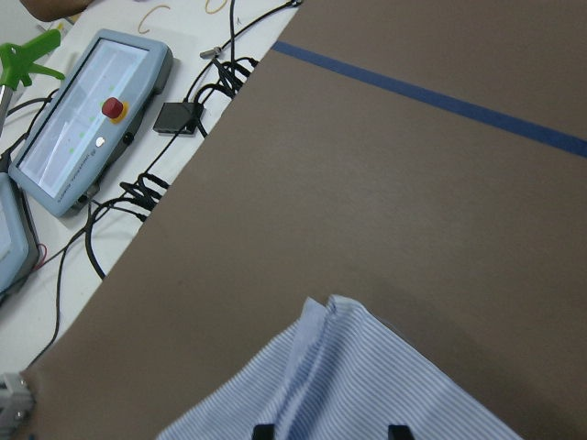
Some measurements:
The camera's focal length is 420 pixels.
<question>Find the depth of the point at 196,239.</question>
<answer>Roughly 347 millimetres.</answer>
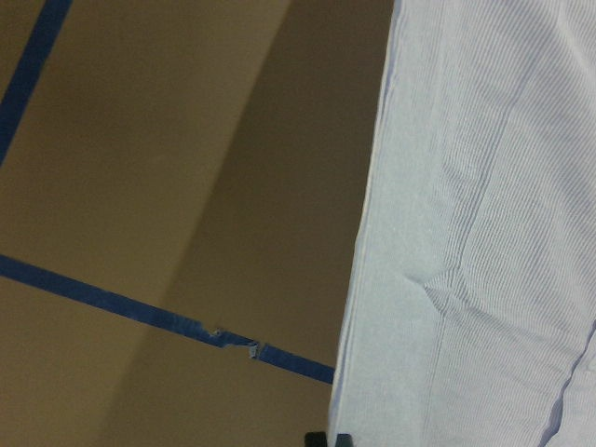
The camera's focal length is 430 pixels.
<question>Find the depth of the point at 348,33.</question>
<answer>Roughly 231 millimetres.</answer>
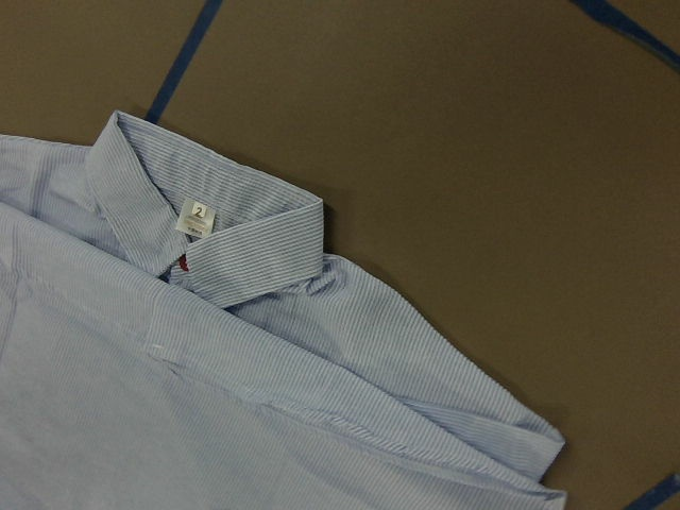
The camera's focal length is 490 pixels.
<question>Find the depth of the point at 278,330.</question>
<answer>Roughly 333 millimetres.</answer>
